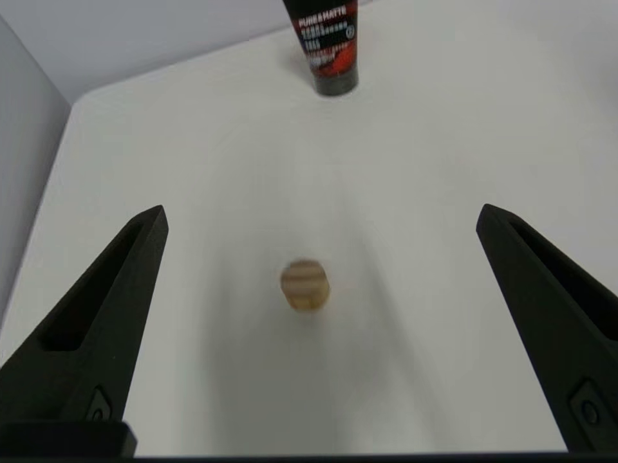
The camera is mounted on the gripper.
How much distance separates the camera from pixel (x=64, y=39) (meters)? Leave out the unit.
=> 0.528
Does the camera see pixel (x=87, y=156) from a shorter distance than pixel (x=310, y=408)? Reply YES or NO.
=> NO
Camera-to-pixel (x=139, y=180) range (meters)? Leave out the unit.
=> 0.422
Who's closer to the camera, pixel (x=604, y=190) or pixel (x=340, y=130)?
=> pixel (x=604, y=190)
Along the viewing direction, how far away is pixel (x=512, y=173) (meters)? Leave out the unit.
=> 0.329
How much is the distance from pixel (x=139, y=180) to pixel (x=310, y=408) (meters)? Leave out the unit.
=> 0.293
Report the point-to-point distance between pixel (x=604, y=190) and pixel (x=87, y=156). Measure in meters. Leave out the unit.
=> 0.498
